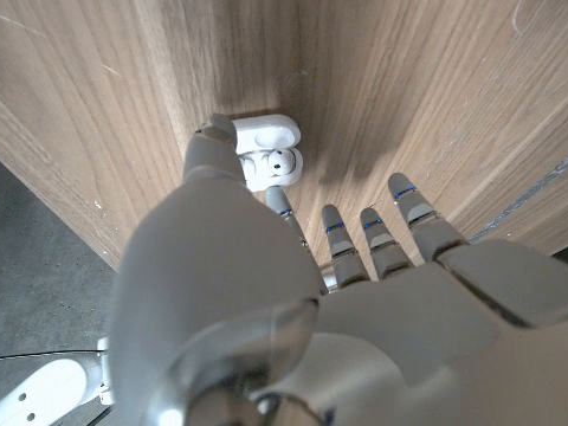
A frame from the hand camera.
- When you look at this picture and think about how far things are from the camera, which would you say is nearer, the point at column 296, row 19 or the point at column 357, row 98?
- the point at column 296, row 19
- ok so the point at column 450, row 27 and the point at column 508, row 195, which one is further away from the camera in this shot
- the point at column 508, row 195
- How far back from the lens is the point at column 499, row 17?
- around 5.4 inches
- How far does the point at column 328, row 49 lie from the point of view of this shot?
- around 5.6 inches
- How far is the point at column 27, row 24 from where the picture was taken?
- around 4.9 inches
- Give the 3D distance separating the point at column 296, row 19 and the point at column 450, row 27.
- around 3.3 inches
